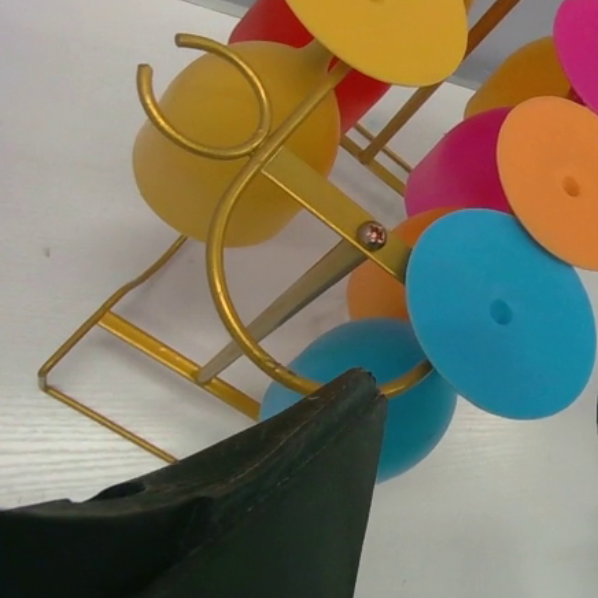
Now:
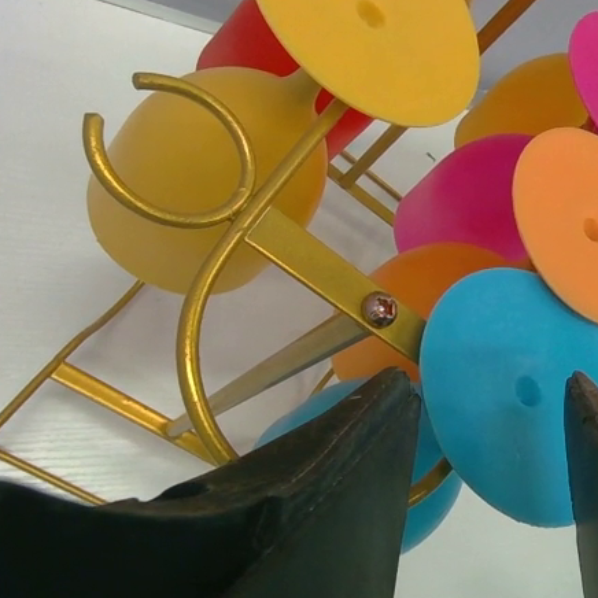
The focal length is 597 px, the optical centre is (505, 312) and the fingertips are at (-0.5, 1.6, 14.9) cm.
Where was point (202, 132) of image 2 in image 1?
[232, 96]
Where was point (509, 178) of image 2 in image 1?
[495, 140]
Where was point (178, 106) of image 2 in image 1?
[212, 72]
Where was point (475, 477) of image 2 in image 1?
[455, 375]
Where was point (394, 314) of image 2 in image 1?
[384, 240]
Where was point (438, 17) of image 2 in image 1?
out of view
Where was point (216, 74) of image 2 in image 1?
[243, 46]
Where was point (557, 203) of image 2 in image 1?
[537, 161]
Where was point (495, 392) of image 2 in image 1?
[472, 310]
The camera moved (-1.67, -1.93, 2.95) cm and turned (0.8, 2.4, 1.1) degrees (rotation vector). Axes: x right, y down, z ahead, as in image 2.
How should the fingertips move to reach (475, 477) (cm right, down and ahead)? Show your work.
In image 1: (455, 375)
Lens distortion: small
With the camera's turn undone = (455, 375) rotated by (-0.8, -2.4, -1.1) degrees = (431, 385)
Disparity in y = 385 - 477 = -92 px
Pixels from centre = 385 - 312 = 73 px
Depth = (focal length * move down - pixels from centre * move ahead) / disparity = (597 * (-1.93) - 73 * 2.95) / (-92) = (-1152.21 - 215.35) / (-92) = -1367.56 / (-92) = 14.9 cm
Right of the camera = (x - centre x) * depth / focal length = (475 - 505) * 14.9 / 597 = -0.7 cm
Down from the camera = (y - centre y) * depth / focal length = (477 - 312) * 14.9 / 597 = 4.1 cm
From the fingertips = (right, down, depth) - fingertips = (-0.7, 4.1, 14.9) - (-0.5, 1.6, 14.9) = (-0.2, 2.5, 0.0) cm
Between the fingers? maybe
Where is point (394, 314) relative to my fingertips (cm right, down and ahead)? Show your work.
In image 1: (384, 240)
Lens distortion: small
With the camera's turn undone = (384, 240) rotated by (-0.8, -2.4, -1.1) degrees = (357, 250)
Disparity in y = 250 - 314 = -64 px
Pixels from centre = 250 - 312 = -62 px
Depth = (focal length * move down - pixels from centre * move ahead) / disparity = (597 * (-1.93) - (-62) * 2.95) / (-64) = (-1152.21 - (-182.9)) / (-64) = -969.31 / (-64) = 15.1 cm
Right of the camera = (x - centre x) * depth / focal length = (394 - 505) * 15.1 / 597 = -2.8 cm
Down from the camera = (y - centre y) * depth / focal length = (314 - 312) * 15.1 / 597 = 0.1 cm
From the fingertips = (right, down, depth) - fingertips = (-2.8, 0.1, 15.1) - (-0.5, 1.6, 14.9) = (-2.3, -1.5, 0.2) cm
Between the fingers? maybe
